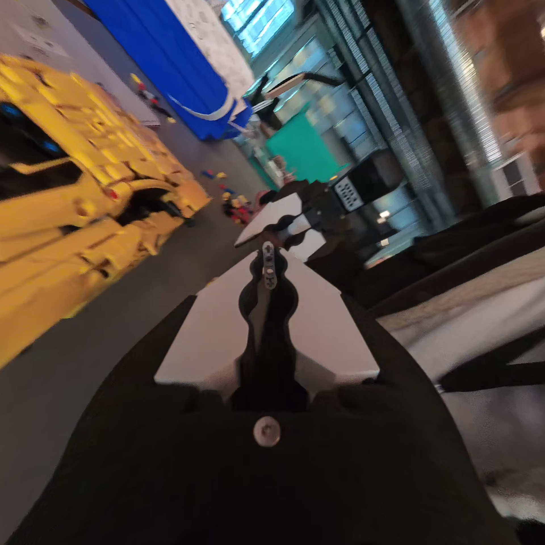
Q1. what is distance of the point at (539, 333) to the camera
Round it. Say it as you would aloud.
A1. Twenty centimetres.

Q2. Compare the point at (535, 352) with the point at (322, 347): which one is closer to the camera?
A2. The point at (322, 347).

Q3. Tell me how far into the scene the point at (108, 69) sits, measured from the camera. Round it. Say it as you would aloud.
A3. Thirty centimetres.

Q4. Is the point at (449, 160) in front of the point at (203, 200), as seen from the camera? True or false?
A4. False.

